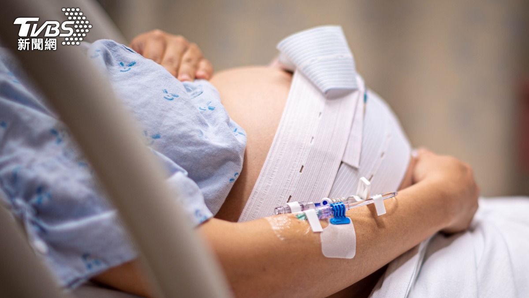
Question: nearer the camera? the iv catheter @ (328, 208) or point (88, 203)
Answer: Point (88, 203)

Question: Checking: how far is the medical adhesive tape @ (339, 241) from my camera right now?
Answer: 51.6 cm

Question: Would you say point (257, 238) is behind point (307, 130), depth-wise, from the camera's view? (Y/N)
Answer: N

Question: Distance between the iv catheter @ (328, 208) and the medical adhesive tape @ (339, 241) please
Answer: 3.5 cm

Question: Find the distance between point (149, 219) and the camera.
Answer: 34.6 cm

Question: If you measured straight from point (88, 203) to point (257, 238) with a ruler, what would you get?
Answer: 15.7 cm

